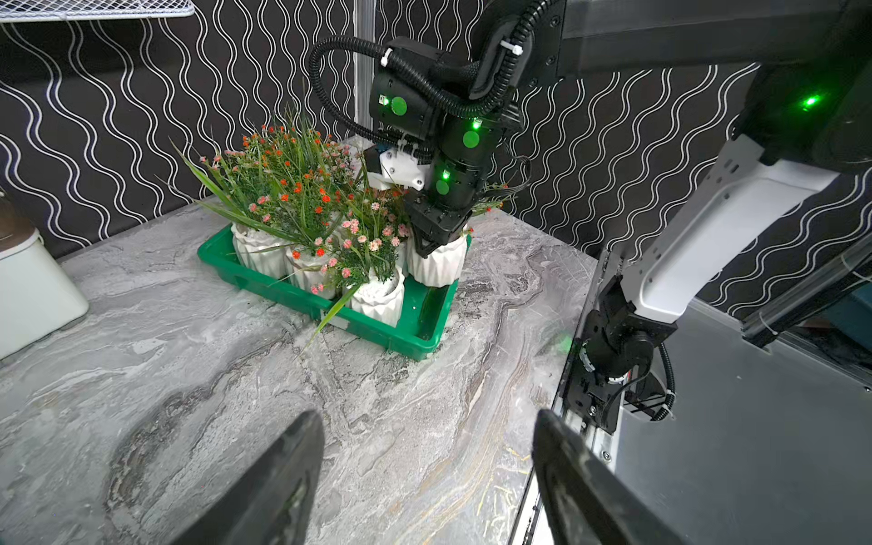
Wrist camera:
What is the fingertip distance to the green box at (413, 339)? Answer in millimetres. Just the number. 311
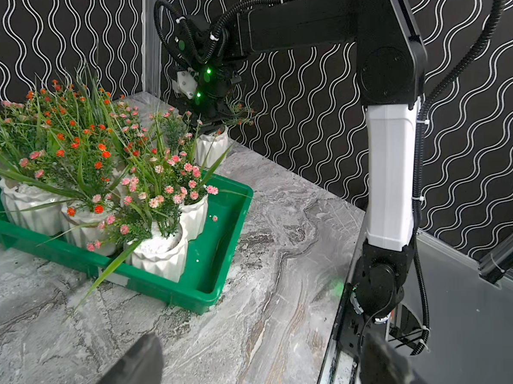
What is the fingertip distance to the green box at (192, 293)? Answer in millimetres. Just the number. 312
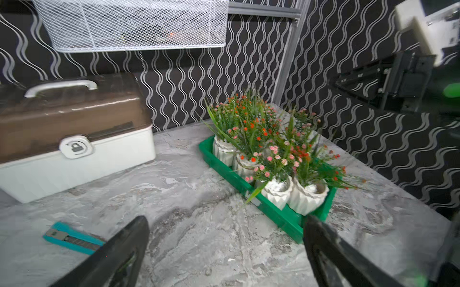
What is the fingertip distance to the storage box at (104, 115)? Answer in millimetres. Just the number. 417
